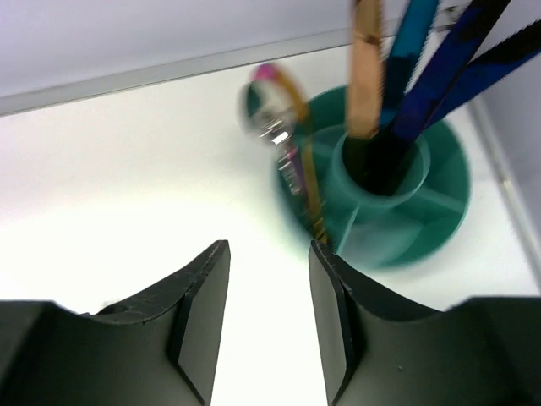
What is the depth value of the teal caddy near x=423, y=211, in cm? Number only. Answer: 27.3
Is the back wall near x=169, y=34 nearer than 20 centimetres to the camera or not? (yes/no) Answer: no
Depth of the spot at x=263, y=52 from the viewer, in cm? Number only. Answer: 38.8
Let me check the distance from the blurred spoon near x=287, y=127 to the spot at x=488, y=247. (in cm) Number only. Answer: 24.6
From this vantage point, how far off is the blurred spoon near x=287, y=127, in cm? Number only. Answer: 22.6
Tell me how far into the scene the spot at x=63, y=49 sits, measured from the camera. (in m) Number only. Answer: 0.343
